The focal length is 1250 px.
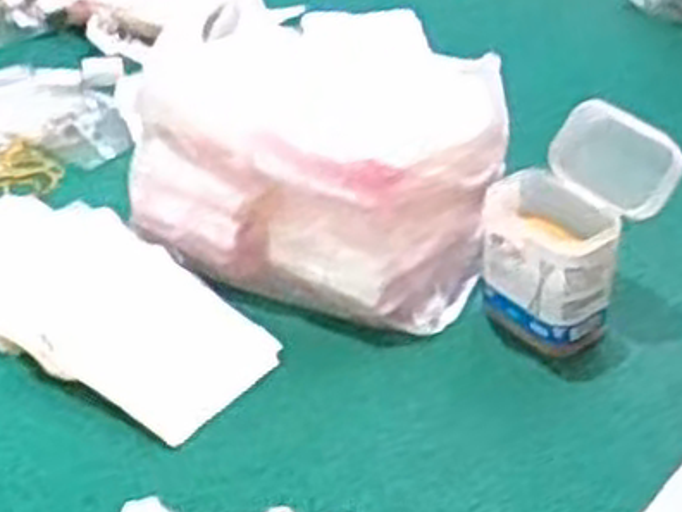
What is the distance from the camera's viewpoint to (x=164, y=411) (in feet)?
1.903

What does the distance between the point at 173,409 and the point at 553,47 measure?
466 millimetres

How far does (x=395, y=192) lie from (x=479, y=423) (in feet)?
0.394

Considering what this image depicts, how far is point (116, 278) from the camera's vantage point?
0.640 meters

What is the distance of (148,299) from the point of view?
62.9 cm

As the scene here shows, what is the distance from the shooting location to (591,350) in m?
0.615

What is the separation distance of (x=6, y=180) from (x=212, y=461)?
27.1 cm

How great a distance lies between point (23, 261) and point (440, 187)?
0.217 m

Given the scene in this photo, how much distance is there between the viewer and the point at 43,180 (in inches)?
29.58

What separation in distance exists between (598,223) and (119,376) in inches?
9.44

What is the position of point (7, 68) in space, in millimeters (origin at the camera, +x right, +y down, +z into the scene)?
(-218, -124, 854)

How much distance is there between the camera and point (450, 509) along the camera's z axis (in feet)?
1.745

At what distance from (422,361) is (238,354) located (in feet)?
0.293

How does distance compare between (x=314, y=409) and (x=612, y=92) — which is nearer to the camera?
(x=314, y=409)

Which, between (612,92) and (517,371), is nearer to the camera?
(517,371)

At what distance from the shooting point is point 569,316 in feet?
1.955

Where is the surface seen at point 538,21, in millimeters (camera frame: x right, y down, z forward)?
(150, -178, 943)

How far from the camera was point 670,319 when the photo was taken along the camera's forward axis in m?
0.632

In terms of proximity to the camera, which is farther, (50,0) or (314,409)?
(50,0)

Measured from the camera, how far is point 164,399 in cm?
58.5

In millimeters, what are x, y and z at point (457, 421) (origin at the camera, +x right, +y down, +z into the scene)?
(54, 77, 579)
